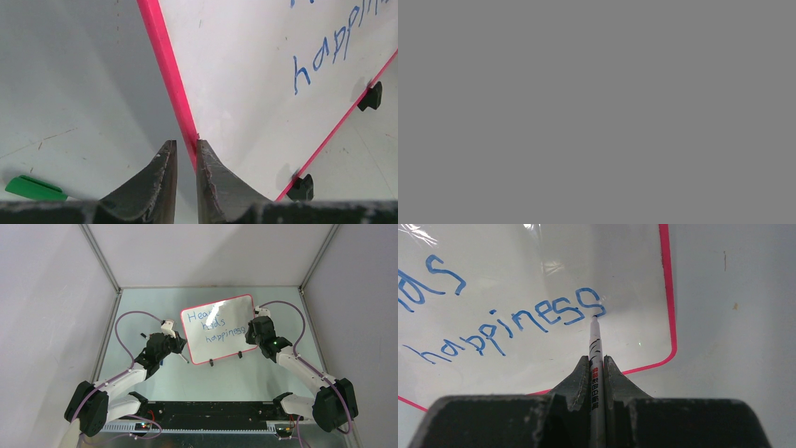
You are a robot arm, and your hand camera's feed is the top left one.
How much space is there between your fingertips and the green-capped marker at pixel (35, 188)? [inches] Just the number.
5.4
